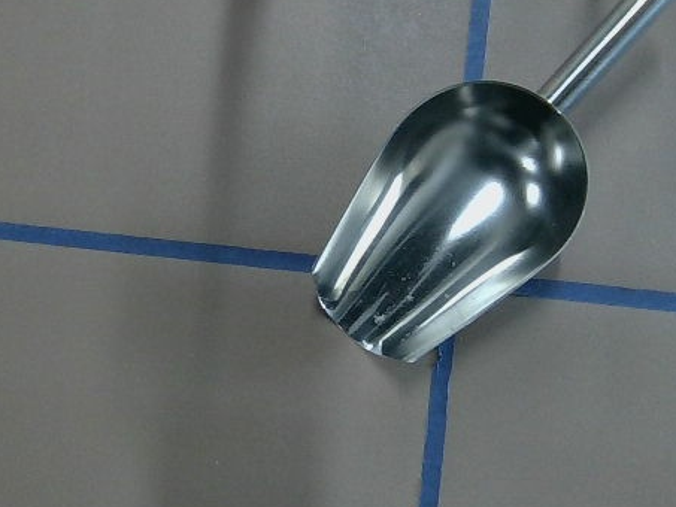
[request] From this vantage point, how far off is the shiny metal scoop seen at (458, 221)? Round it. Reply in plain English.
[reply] From the lens, the shiny metal scoop seen at (458, 221) is about 14in away.
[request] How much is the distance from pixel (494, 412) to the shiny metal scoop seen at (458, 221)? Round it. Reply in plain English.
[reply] Between pixel (494, 412) and the shiny metal scoop seen at (458, 221), the distance is 4in.
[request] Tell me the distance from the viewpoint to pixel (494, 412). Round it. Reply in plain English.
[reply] Pixel (494, 412) has a depth from the camera of 14in.
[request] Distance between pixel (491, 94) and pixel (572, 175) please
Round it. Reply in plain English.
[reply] The vector from pixel (491, 94) to pixel (572, 175) has a length of 2in.
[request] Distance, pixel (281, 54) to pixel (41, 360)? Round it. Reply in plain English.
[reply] The estimated distance from pixel (41, 360) to pixel (281, 54) is 8in.
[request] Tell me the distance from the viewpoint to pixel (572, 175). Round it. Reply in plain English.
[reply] From the lens, pixel (572, 175) is about 13in away.
